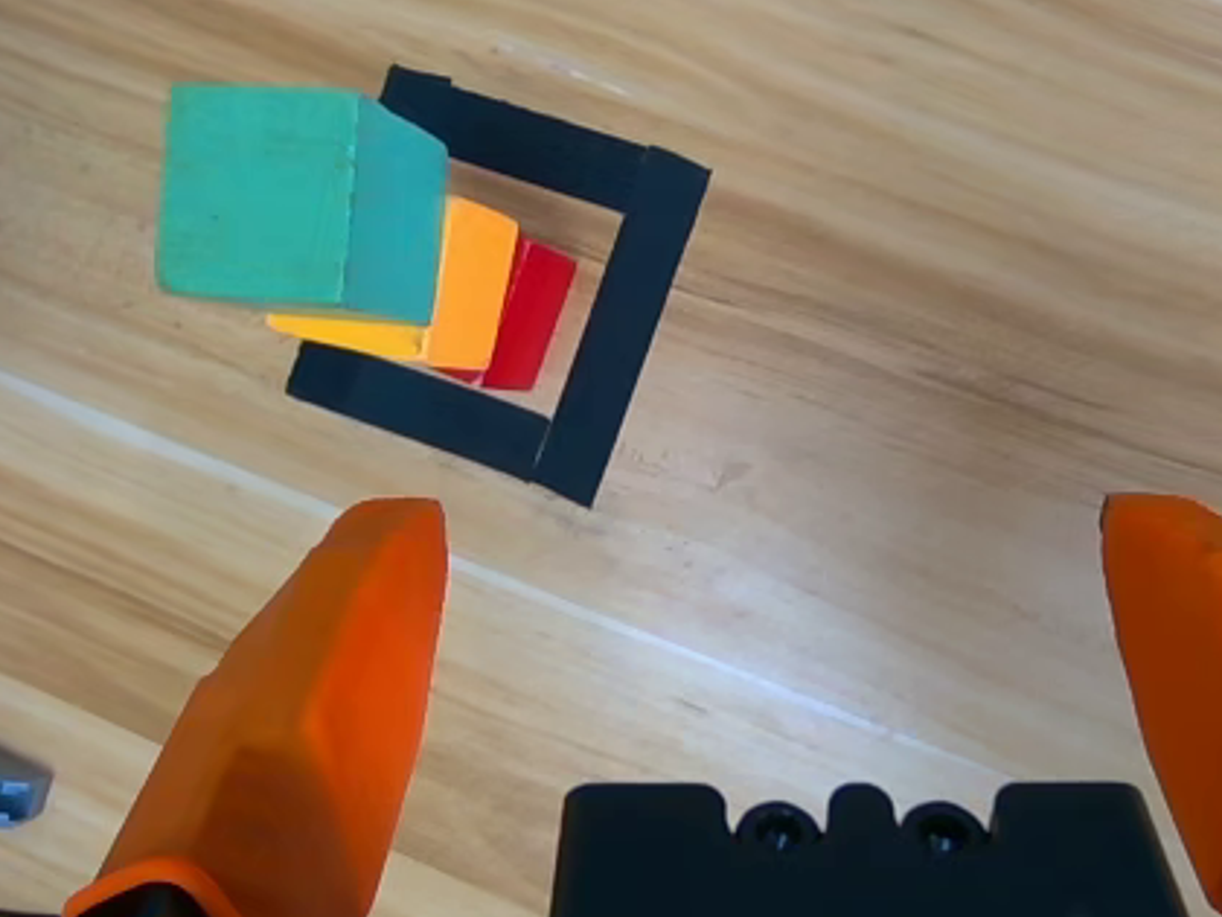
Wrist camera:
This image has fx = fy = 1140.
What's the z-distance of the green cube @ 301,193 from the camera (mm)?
approx. 213 mm
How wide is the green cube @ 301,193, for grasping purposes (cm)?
approx. 5.3 cm
